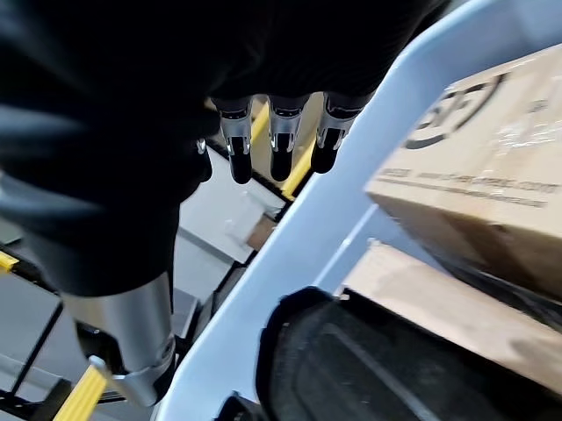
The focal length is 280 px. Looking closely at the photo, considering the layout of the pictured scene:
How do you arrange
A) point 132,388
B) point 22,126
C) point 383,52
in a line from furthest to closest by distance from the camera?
point 132,388, point 383,52, point 22,126

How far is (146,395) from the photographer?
0.396ft

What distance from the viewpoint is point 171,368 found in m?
0.12

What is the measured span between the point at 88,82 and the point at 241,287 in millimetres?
314

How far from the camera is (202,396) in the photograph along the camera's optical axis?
332mm

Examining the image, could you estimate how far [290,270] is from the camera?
34.0 cm

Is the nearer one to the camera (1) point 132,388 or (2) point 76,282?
(2) point 76,282

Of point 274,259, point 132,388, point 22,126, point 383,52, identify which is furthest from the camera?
point 274,259

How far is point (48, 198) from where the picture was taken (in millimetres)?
59

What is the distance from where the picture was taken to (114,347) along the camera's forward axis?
9.9 centimetres

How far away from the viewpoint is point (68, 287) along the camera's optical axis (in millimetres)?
78

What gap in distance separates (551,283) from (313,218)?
0.655 feet

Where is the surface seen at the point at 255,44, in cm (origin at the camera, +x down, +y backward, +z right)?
(-4.0, -6.1, -0.3)

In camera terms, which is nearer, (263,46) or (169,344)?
(263,46)

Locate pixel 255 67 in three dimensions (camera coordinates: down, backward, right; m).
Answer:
(-0.041, -0.073, -0.003)

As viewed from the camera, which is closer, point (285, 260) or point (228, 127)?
point (228, 127)

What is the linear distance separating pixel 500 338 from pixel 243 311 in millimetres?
253

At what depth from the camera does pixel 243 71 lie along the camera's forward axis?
67 mm

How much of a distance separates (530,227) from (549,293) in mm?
94

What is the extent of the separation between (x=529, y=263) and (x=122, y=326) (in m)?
0.22

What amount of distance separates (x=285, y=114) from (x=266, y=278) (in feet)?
0.78

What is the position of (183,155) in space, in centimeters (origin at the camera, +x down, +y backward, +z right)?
(-1.7, -6.8, -2.1)

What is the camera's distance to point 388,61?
0.259 ft
